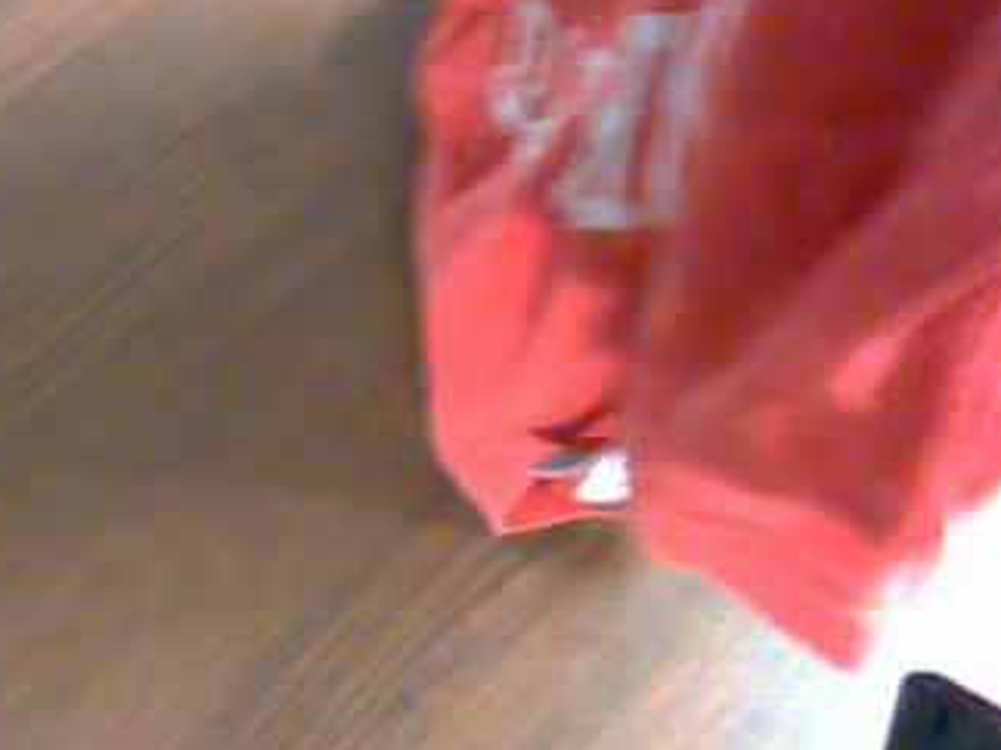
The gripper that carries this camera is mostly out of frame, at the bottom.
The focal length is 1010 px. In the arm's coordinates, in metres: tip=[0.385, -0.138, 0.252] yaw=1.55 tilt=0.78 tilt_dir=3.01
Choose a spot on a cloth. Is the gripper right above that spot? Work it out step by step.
Cloth: pixel (909, 184)
Where the gripper would land: (317, 711)
Error right in the picture: about 0.063 m
Error up in the picture: about 0.063 m
Picture right, in the arm's axes = (cos(yaw), sin(yaw)) = (cos(1.55), sin(1.55)) = (0.021, 1.000)
Picture up, in the arm's axes = (-sin(yaw), cos(yaw)) = (-1.000, 0.021)
Move = error right * picture right + error up * picture up = 0.063 * (0.021, 1.000) + 0.063 * (-1.000, 0.021) = (-0.062, 0.064) m
Goal = tip + move = (0.385, -0.138) + (-0.062, 0.064) = (0.323, -0.074) m
Distance to move = sqrt((-0.062)^2 + 0.064^2) = 0.089 m
Lined up (within 0.02 m)? 0.089 >= 0.02, so no
